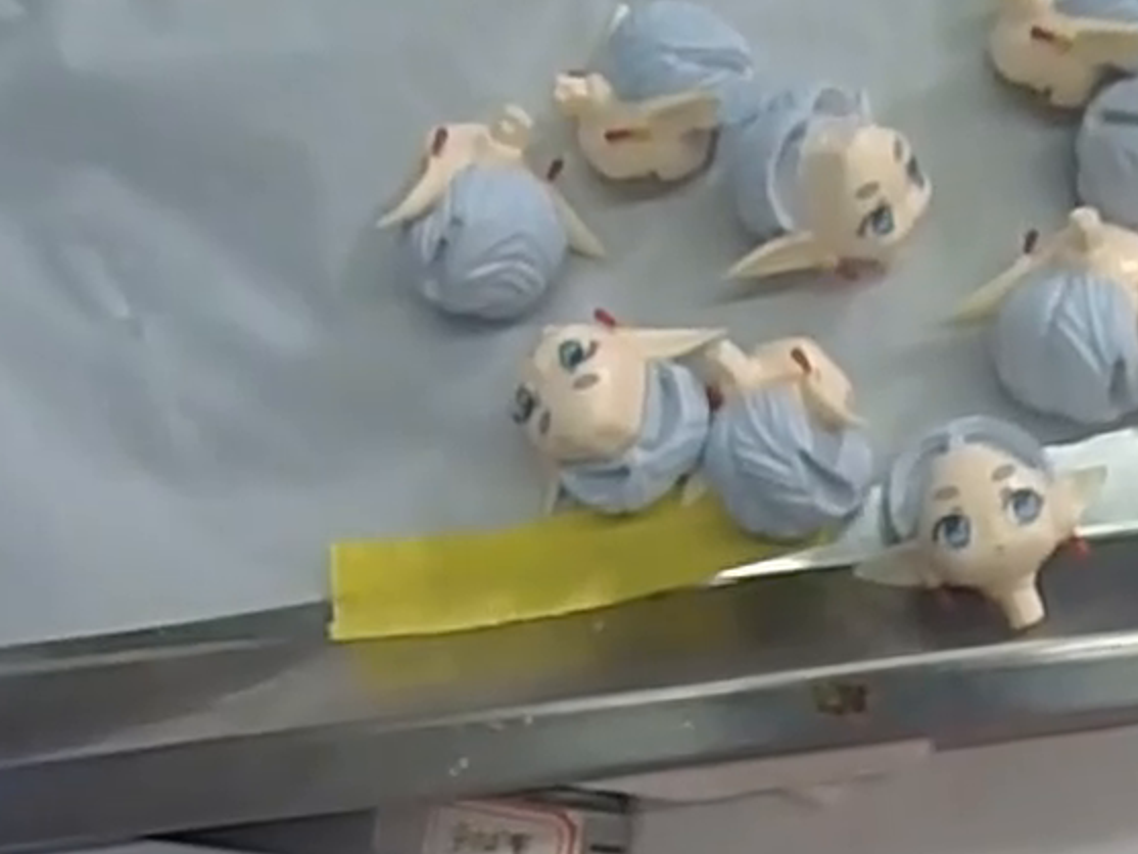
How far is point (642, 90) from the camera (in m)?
0.210
